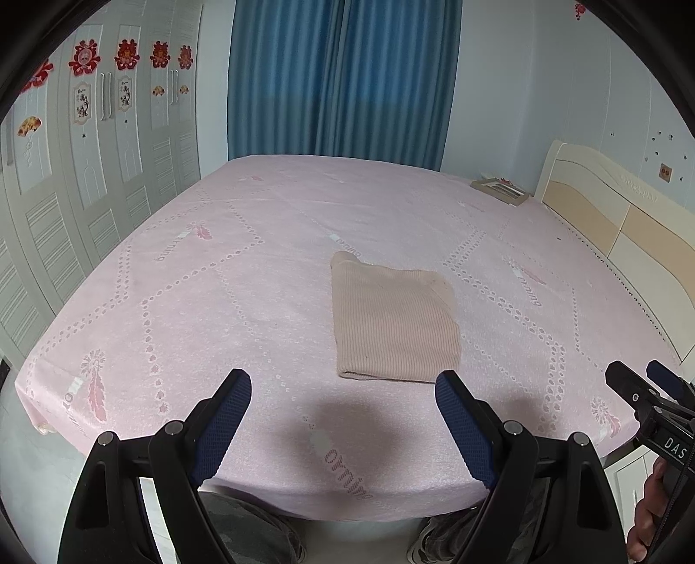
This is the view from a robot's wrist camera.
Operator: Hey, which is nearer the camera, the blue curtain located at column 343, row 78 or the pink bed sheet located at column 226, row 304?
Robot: pink bed sheet
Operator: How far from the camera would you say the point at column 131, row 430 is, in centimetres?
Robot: 26.5
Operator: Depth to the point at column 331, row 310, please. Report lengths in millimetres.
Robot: 494
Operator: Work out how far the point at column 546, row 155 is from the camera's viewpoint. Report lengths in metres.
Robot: 1.417
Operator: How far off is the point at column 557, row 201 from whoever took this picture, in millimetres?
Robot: 1323
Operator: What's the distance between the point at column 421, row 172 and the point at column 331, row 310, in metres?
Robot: 1.399
